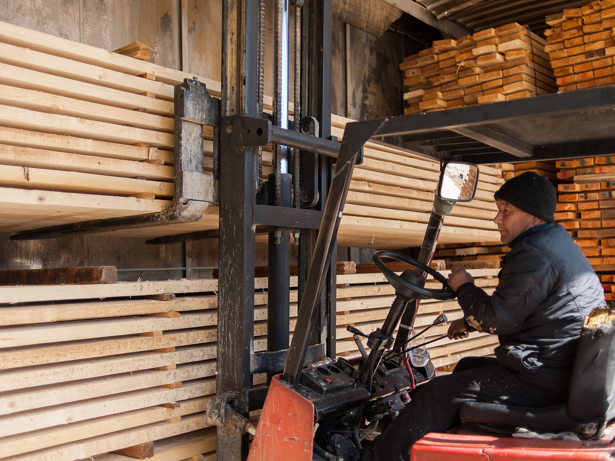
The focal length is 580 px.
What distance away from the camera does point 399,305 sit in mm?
2765

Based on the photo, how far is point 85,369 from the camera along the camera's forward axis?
2.96 m

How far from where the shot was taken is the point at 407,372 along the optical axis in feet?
10.5

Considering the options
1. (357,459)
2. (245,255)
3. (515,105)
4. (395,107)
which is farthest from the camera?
(395,107)

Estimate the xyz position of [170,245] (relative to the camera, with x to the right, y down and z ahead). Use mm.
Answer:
(-1290, 142, 5488)

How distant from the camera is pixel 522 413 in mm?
2266

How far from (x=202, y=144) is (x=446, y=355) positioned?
3700 mm

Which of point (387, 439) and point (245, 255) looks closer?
point (387, 439)

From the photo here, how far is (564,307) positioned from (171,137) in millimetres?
2201

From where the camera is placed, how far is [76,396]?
2.90 m

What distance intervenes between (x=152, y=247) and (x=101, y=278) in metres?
2.32

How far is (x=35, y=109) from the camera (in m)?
2.81

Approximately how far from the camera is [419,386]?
3.33 m

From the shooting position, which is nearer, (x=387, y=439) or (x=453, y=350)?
(x=387, y=439)

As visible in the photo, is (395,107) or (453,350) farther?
(395,107)

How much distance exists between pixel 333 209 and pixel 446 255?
5.07 meters

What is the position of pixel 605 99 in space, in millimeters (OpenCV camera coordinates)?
(1010, -446, 1999)

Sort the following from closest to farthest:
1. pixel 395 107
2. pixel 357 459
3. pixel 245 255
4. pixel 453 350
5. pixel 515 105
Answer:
pixel 515 105
pixel 357 459
pixel 245 255
pixel 453 350
pixel 395 107

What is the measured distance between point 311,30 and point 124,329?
2.18 metres

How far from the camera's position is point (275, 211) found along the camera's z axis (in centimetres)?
324

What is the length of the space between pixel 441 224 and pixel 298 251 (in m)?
1.02

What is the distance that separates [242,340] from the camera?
3057 millimetres

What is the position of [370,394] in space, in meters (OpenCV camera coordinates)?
(0.31, 0.80, 2.86)
